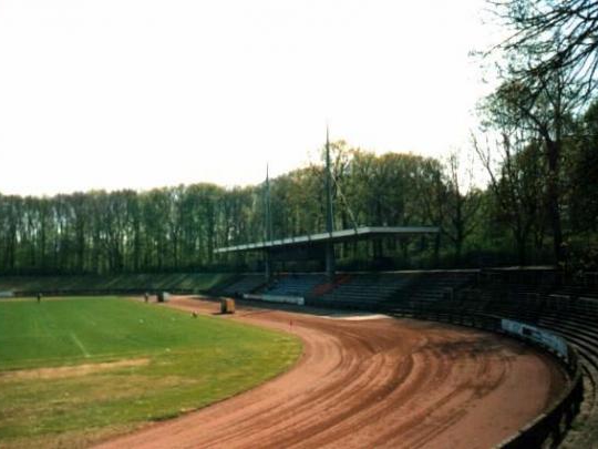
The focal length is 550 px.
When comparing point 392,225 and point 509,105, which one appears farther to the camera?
point 392,225

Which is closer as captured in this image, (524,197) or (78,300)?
(524,197)

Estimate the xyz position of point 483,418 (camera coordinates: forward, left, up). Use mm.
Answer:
(15838, -5287, -5556)

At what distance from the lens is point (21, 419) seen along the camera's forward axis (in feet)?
55.1

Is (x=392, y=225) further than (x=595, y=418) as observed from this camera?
Yes

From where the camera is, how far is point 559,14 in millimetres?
9014

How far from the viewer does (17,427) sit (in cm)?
1605

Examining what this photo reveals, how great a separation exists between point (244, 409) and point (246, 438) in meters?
3.04

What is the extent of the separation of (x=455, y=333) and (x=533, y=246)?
79.8 feet

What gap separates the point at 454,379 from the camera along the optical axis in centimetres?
2066

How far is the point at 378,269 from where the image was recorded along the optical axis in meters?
60.8

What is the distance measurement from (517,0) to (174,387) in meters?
17.3

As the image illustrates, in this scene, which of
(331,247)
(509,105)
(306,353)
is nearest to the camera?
(509,105)

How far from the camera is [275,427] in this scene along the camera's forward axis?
51.2ft

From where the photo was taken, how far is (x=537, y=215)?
135 feet

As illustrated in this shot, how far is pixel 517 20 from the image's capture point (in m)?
9.41

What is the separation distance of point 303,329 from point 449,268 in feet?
76.4

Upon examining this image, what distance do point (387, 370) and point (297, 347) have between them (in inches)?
341

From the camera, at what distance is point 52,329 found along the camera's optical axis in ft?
129

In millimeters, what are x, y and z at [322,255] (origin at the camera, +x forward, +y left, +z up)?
(65739, -2833, -3688)

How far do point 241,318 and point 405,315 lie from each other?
46.2 ft

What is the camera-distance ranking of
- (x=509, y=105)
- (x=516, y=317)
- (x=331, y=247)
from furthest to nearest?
(x=331, y=247) → (x=516, y=317) → (x=509, y=105)

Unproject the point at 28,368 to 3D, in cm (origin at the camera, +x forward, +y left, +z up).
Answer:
(2478, 1210, -644)
